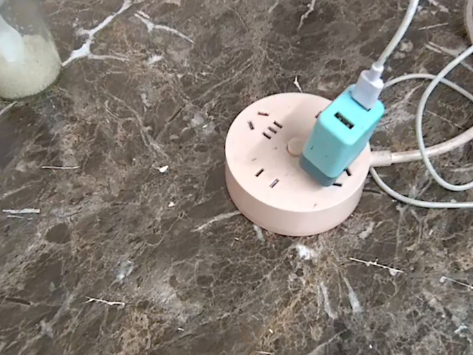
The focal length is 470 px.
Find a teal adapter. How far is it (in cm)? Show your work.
Position in the image: (346, 124)
Edge pixels: (310, 176), (360, 104)
Apparent span = √((360 - 310)² + (176 - 104)²) = 88 px
True span ≈ 5.1 cm
Depth = focal length × true span / apparent span = 470 × 5.1 / 88 = 27.2 cm
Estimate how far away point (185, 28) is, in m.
0.433
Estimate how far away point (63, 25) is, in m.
0.436
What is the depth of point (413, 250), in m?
0.315
